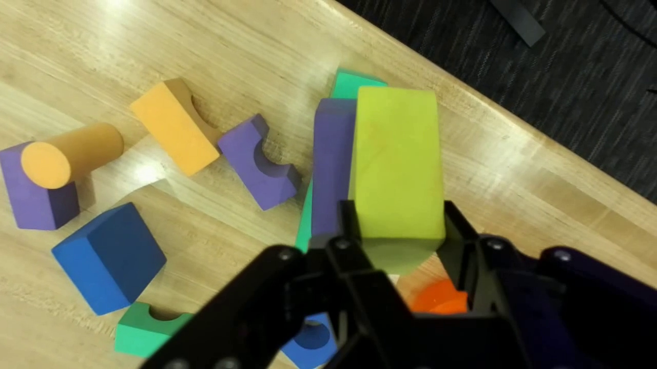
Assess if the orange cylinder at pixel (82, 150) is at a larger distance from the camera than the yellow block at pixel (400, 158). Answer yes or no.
yes
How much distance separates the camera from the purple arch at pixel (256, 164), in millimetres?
328 millimetres
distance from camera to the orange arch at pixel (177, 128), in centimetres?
31.7 centimetres
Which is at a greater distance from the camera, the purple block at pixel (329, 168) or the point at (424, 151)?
the purple block at pixel (329, 168)
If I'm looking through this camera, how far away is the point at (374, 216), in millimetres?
153 millimetres
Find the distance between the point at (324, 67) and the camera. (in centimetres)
33.4 centimetres
